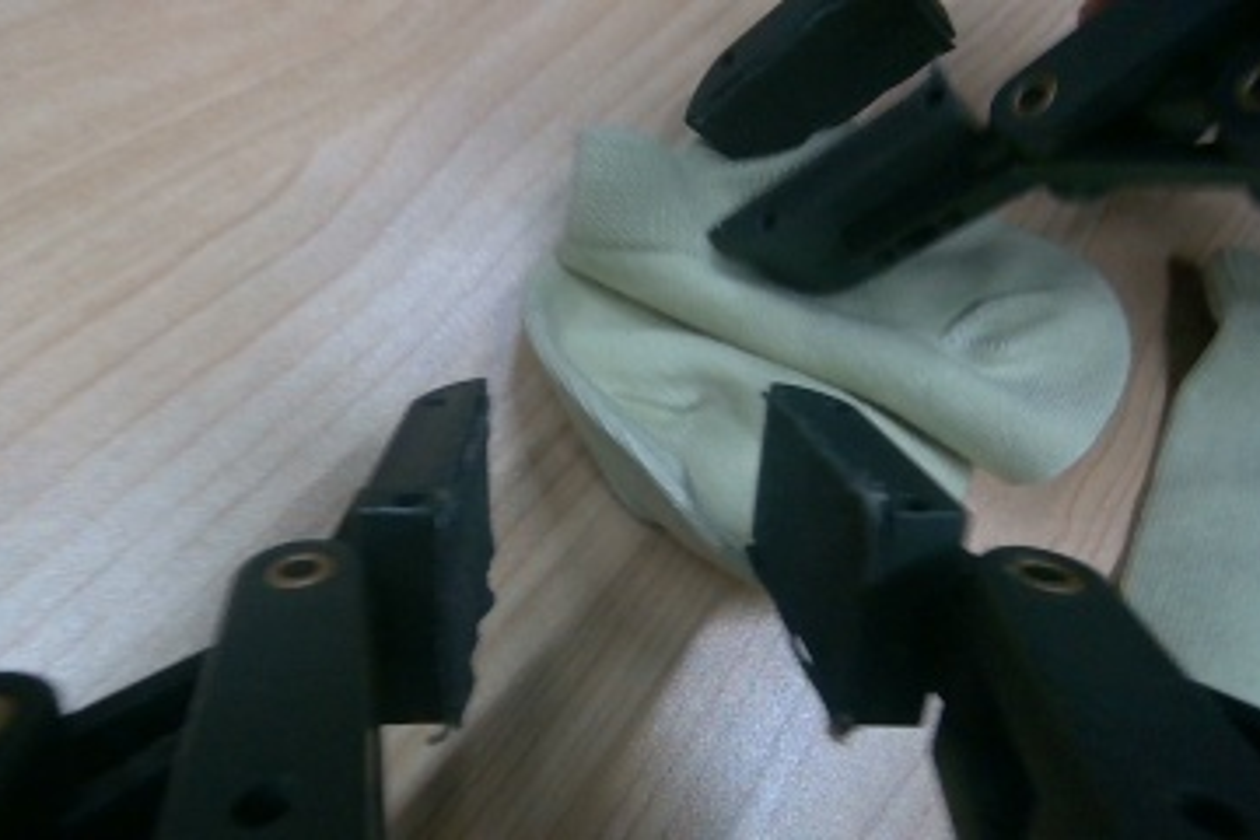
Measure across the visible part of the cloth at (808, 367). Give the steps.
Actual size ≈ 8.4 cm
Edge pixels: (562, 246), (1036, 479)
Size in pixels = √((1036 − 562)² + (479 − 246)²) = 528 px
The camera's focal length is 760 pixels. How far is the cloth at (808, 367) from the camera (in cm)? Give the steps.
Depth = focal length × actual size / size in pixels = 760 × 8.4 / 528 = 12.1 cm
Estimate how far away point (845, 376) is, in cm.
11.1
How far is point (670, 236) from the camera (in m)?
0.12
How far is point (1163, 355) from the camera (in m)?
0.15
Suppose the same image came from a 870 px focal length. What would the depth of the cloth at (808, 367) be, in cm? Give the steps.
Depth = focal length × actual size / size in pixels = 870 × 8.4 / 528 = 13.8 cm
